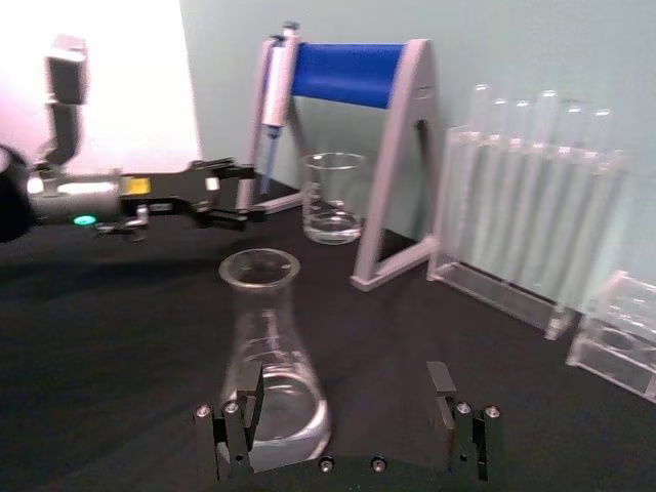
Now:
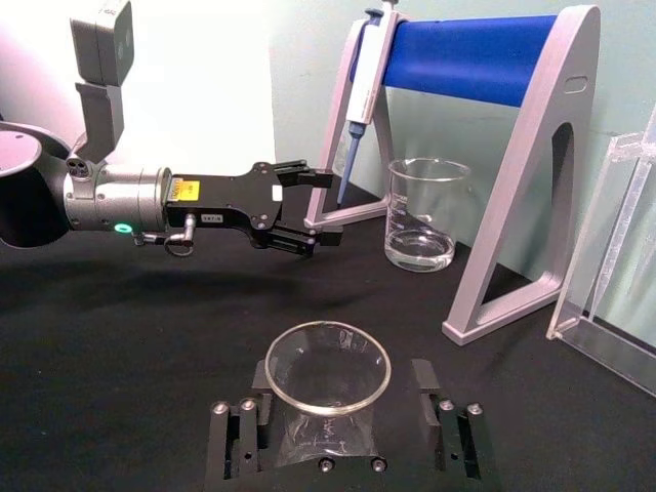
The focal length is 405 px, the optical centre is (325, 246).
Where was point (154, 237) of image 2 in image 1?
[107, 228]
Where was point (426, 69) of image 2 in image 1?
[324, 82]
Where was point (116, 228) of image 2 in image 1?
[76, 221]
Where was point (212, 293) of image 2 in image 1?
[162, 276]
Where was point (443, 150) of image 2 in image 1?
[346, 146]
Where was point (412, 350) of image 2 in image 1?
[330, 298]
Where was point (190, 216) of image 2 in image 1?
[142, 206]
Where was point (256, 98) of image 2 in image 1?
[178, 107]
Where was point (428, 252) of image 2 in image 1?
[340, 228]
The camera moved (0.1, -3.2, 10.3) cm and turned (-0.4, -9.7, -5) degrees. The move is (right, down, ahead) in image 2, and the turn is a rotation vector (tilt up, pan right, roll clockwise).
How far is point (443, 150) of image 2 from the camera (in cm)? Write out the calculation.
Match in image 1: (346, 146)
Lens distortion: small
Without the rotation = (346, 146) rotated by (0.4, 9.7, 5) degrees = (425, 146)
Parallax in x = 425 - 443 = -18 px
Pixels from centre = 425 - 325 = 100 px
Depth = (focal length * move right - pixels from centre * move ahead) / parallax = (405 * 0.1 - 100 * 10.3) / (-18) = (40.5 - 1030) / (-18) = -989.5 / (-18) = 55.0 cm
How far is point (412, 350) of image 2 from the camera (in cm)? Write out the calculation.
Match in image 1: (330, 298)
Lens distortion: small
Without the rotation = (330, 298) rotated by (0.4, 9.7, 5) degrees = (395, 299)
Parallax in y = 299 - 350 = -51 px
Pixels from centre = 299 - 246 = 53 px
Depth = (focal length * move down - pixels from centre * move ahead) / parallax = (405 * (-3.2) - 53 * 10.3) / (-51) = (-1296 - 545.9) / (-51) = -1841.9 / (-51) = 36.1 cm
